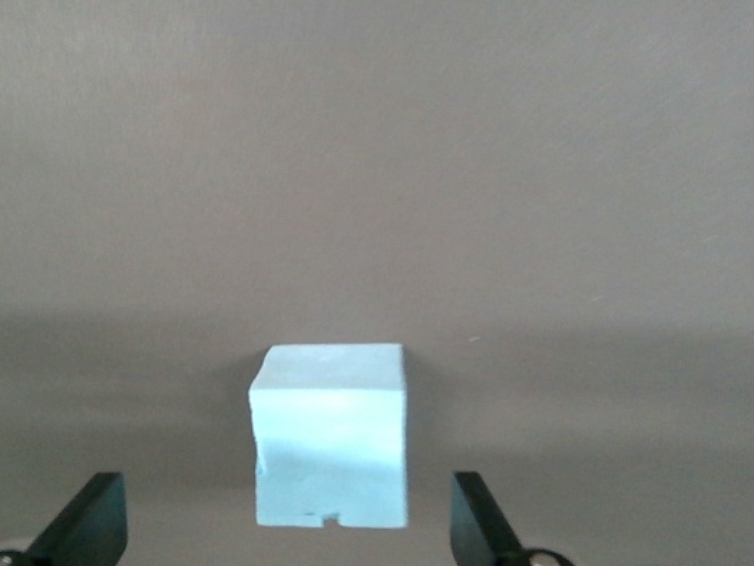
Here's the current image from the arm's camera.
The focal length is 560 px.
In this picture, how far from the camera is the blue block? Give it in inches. 8.6 in
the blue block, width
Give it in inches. 2.3 in
